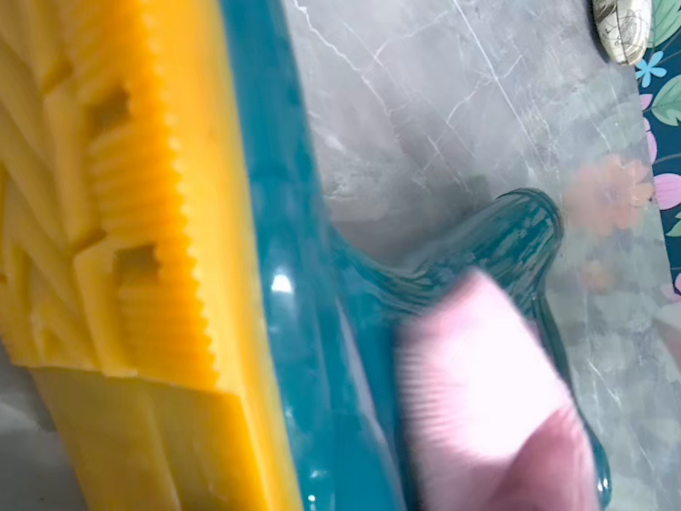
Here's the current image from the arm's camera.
1. I want to know how far the spot at column 537, row 358 is from the camera. A rough figure will do. Spell it out.
six inches
2. Need to know the nearer one: the spot at column 223, row 149 or the spot at column 513, row 317.
the spot at column 223, row 149
3. Length of the straight line joining the spot at column 218, row 166 and the spot at column 513, row 317? A rough figure will do. Spell it out.
five inches
4. Not the pixel distance, the real one: how far is the spot at column 92, row 250 from the spot at column 223, row 149? A rough figure will do. Spell it out.
one inch
5. Does the spot at column 92, row 250 or the spot at column 501, row 362 sit farther from the camera?
the spot at column 501, row 362
